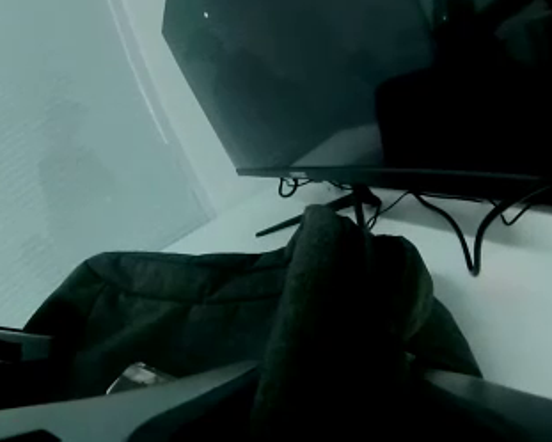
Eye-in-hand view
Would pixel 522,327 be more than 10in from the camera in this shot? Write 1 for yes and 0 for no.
0
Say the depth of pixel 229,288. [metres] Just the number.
0.244
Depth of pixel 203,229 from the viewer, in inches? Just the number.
30.1
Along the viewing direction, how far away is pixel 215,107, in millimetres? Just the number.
482
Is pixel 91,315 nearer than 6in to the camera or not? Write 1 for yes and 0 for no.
0
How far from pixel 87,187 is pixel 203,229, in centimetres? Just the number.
35.2
